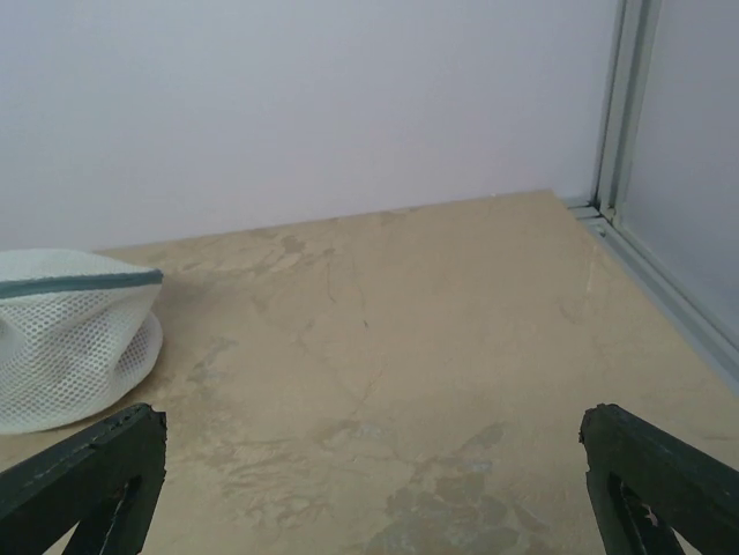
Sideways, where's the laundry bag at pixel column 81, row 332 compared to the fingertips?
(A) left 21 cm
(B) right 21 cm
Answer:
A
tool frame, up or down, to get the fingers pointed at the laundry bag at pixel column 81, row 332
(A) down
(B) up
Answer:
A
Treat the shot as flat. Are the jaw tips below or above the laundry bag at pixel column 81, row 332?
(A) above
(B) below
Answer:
B
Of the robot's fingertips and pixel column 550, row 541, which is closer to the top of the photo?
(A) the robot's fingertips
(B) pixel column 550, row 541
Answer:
A
